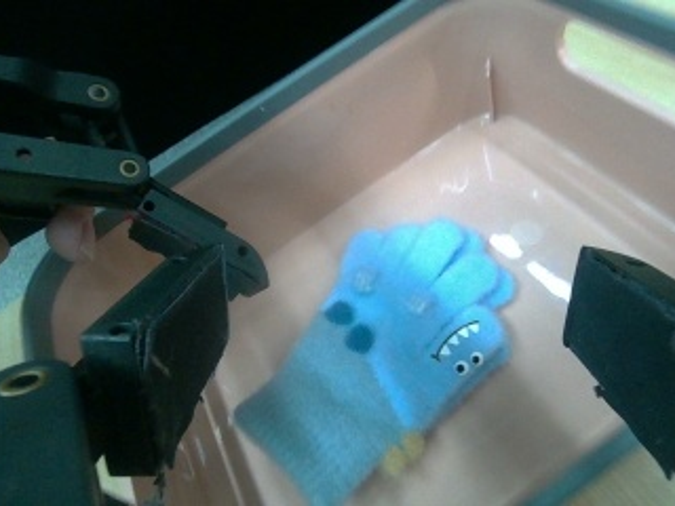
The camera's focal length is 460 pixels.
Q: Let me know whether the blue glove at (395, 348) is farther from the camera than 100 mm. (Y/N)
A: Y
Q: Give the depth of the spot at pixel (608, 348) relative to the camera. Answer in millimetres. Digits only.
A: 84
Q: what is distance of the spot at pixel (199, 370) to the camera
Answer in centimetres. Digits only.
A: 8.4
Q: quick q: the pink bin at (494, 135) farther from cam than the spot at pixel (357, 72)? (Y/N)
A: Y
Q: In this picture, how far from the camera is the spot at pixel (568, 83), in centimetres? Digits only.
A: 21.4
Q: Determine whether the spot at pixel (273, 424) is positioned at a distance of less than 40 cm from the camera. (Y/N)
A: Y
